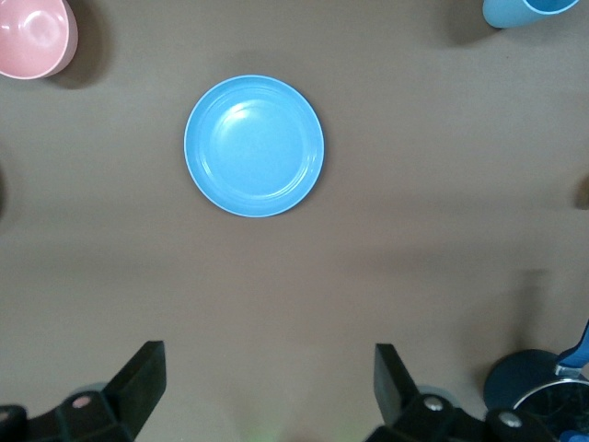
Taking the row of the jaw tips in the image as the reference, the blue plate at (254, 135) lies above it.
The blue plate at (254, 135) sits 401mm from the gripper's fingertips.
